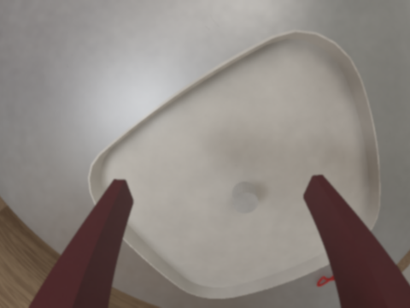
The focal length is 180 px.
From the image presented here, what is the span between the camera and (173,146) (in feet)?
0.548

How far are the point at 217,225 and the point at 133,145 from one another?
0.127 metres

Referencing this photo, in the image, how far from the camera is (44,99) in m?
0.166

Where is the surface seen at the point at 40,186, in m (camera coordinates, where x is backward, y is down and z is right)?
(-0.224, 0.058, -0.296)

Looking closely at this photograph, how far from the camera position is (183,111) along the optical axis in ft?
0.507

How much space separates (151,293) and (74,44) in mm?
452

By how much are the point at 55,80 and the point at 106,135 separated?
110mm

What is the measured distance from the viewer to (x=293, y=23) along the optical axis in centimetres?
11.8

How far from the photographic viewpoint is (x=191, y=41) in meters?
0.135

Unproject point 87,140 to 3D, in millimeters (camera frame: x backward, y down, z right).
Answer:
(-179, -16, -137)

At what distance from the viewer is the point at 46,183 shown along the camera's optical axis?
0.717 feet

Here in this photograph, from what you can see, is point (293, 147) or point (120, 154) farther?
point (120, 154)

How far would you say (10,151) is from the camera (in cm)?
21.2

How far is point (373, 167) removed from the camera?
13.7cm

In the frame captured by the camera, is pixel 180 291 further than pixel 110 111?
Yes

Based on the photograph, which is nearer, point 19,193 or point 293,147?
point 293,147

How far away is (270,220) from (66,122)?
0.270m
